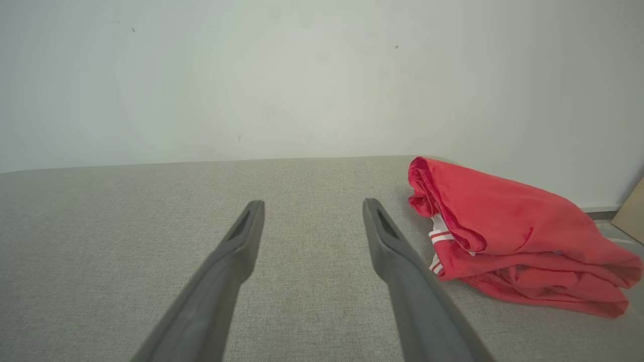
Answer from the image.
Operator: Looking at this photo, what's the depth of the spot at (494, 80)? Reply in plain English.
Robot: About 581mm from the camera.
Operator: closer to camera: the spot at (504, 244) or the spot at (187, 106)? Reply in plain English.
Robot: Pretty sure it's the spot at (504, 244).
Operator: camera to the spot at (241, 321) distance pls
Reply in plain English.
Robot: Roughly 209mm.
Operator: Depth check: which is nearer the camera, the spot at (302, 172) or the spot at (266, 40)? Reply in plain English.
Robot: The closer one is the spot at (302, 172).
